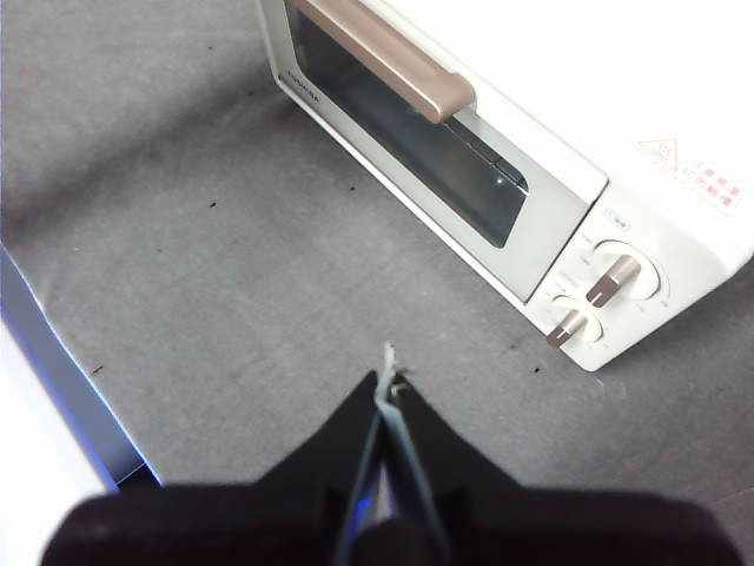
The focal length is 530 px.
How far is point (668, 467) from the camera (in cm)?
38.0
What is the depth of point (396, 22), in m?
0.28
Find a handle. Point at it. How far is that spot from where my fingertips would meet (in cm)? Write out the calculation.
Where the fingertips would meet: at (385, 383), depth ≈ 13.4 cm
Handle: at (438, 93), depth ≈ 26.4 cm
Forward = object depth - fingertip depth = 26.4 - 13.4 = 13.0 cm
Right of the fingertips ≈ 2.6 cm
Down from the fingertips ≈ -11.9 cm
Straight-line distance = √(forward² + right² + down²) = √(13.0² + 2.6² + (-11.9)²) = 17.8 cm
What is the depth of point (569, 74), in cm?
25.2
